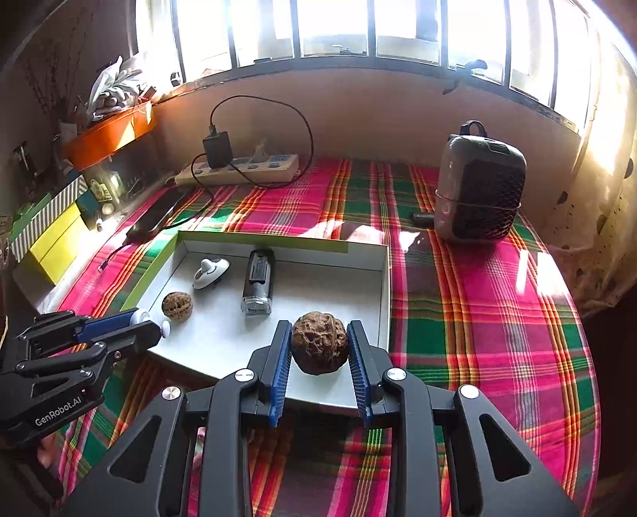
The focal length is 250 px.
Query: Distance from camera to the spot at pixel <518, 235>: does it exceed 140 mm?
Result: yes
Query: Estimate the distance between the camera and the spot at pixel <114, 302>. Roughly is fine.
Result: about 234 mm
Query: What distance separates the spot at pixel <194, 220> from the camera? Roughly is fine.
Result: about 341 mm
